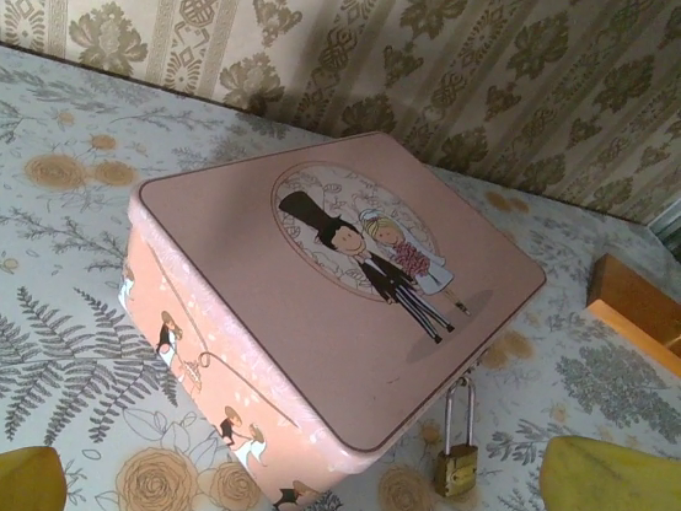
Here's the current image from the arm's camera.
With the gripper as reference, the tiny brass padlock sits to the right.
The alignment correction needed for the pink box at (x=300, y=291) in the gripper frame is 2 millimetres right and 34 millimetres down.
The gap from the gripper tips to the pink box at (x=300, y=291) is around 152 millimetres.
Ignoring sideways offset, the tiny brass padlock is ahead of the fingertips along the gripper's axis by 146 millimetres.
